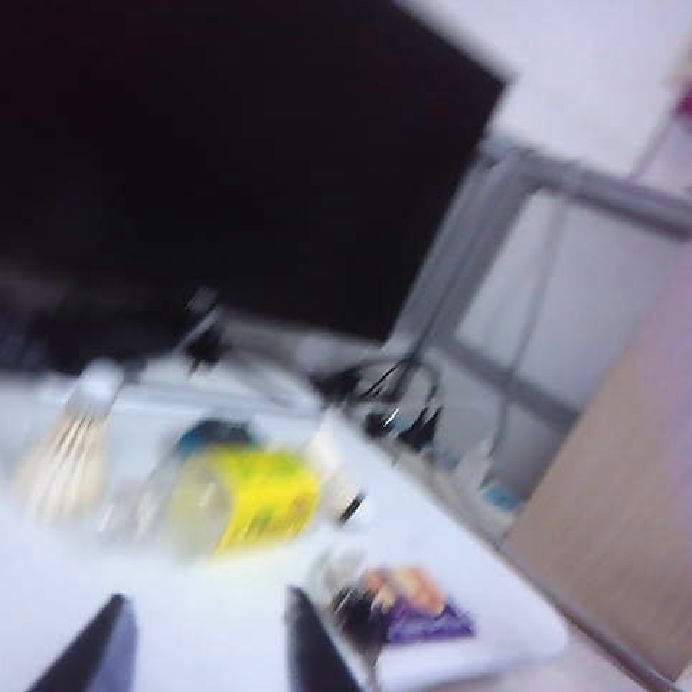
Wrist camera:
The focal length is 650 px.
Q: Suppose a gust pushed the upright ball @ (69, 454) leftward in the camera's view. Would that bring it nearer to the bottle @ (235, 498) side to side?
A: no
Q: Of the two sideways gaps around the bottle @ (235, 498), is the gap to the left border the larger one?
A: no
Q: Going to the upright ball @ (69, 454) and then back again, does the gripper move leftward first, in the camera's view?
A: yes
